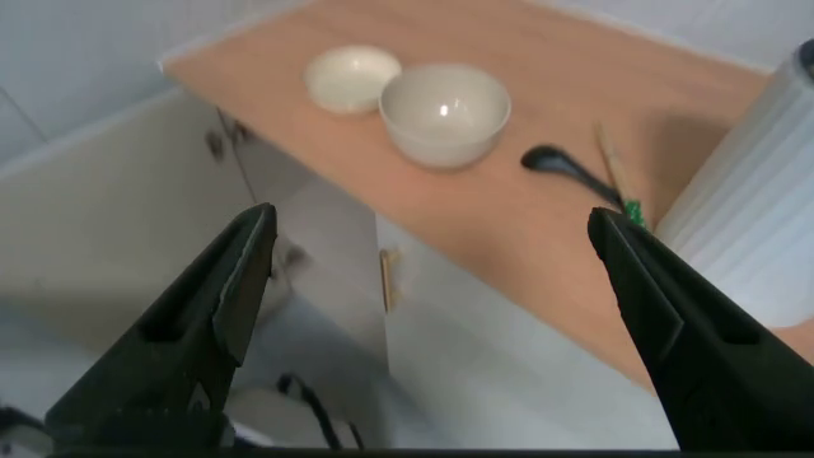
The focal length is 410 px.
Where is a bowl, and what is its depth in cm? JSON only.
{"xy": [445, 102], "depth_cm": 51.5}
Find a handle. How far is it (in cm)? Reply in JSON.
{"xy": [388, 255], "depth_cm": 55.2}
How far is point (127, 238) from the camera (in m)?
0.69
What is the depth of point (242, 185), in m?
0.82
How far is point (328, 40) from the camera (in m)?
0.69
